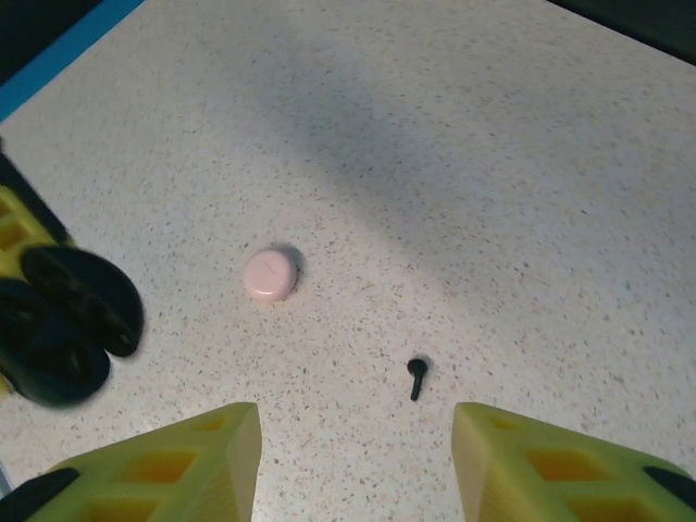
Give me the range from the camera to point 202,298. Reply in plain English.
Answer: Point 202,298 lies at roughly 40.4 centimetres from the camera.
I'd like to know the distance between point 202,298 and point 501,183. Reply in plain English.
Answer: Straight-line distance, point 202,298 to point 501,183: 29.8 centimetres.
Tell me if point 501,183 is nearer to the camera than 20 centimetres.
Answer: no
